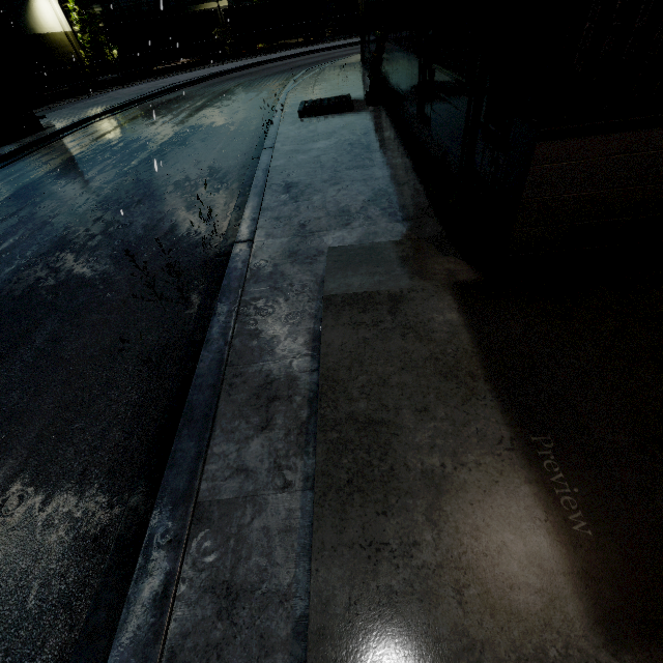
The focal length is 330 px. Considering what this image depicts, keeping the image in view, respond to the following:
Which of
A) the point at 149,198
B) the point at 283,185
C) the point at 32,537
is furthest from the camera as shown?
the point at 149,198

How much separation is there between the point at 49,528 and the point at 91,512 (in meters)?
0.34

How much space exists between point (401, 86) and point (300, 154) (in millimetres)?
3288

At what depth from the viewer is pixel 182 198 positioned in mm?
8234

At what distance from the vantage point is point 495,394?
106 inches

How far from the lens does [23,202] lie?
9.56 metres

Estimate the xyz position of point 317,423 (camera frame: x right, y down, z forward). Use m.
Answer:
(-0.11, 0.75, 2.70)

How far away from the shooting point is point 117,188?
9484 mm

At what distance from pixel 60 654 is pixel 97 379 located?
8.61ft

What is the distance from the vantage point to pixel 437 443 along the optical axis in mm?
2449

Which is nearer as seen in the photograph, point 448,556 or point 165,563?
point 448,556

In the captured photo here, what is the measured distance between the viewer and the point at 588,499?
6.81 feet

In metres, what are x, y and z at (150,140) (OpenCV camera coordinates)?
(-7.38, -7.81, 13.54)

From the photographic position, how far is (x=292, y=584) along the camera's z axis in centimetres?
213

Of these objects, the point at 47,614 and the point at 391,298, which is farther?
the point at 391,298

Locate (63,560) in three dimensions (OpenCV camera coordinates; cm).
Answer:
(-213, 183, 264)

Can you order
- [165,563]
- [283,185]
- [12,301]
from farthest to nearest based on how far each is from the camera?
[283,185] → [12,301] → [165,563]

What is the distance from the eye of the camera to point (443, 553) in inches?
77.4

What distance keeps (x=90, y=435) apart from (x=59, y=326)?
2.42 m

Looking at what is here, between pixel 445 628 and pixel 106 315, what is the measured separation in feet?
18.0

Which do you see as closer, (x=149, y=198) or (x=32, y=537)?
(x=32, y=537)

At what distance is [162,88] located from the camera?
81.3 feet

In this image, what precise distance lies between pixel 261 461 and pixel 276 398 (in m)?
0.63
